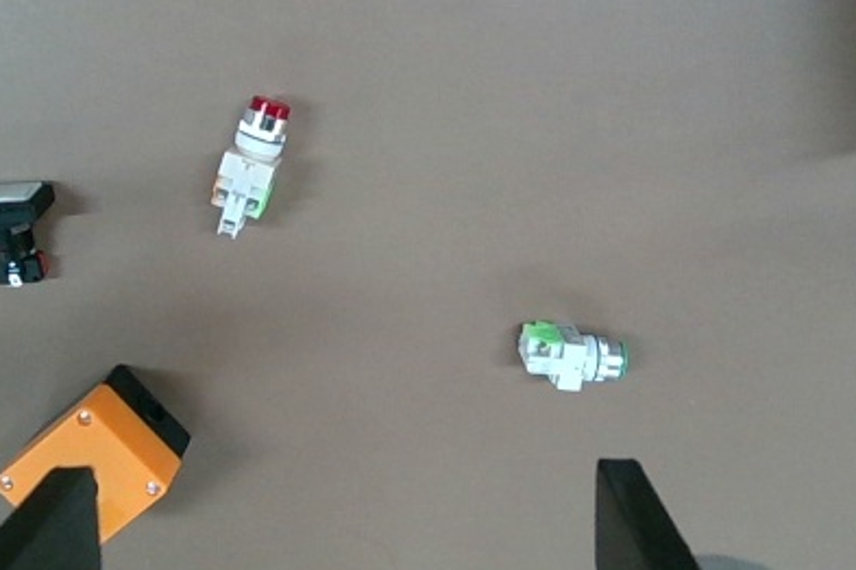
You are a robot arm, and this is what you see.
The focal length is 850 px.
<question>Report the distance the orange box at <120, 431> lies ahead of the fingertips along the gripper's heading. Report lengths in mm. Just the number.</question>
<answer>316</answer>
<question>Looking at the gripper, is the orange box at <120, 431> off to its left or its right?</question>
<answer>left</answer>
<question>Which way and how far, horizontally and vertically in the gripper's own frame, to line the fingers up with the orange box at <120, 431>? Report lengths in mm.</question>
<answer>left 156; down 122</answer>
